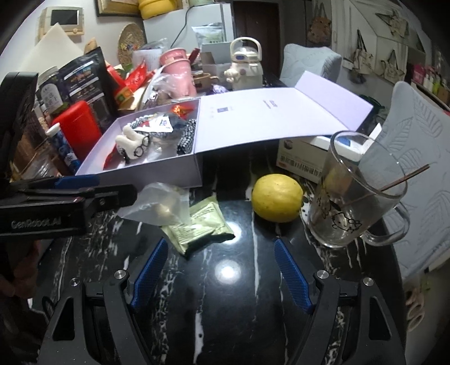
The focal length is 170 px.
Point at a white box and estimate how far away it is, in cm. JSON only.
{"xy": [242, 117], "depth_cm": 24.3}
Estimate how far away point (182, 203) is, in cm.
20.6
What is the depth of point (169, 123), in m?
0.251
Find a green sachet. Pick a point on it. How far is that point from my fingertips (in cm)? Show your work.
Where the fingertips would meet: at (222, 239), depth: about 12.9 cm
Green sachet: at (208, 223), depth: about 19.7 cm
Ahead = object depth - fingertip depth = 19.7 - 12.9 = 6.8 cm
Right of the fingertips: about -1.6 cm
Down from the fingertips: about 0.0 cm
Distance = sqrt(ahead^2 + right^2 + down^2) = sqrt(6.8^2 + (-1.6)^2 + 0.0^2) = 7.0 cm
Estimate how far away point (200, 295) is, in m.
0.154
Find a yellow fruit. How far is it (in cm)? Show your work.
Position in the image: (277, 195)
Edge pixels: (273, 221), (280, 174)
Size in the image = sqrt((280 - 273)^2 + (221 - 174)^2) = 48 px
True size: about 5.1 cm
Distance from the camera = focal length * true size / size in the image = 170 * 5.1 / 48 = 18.1 cm
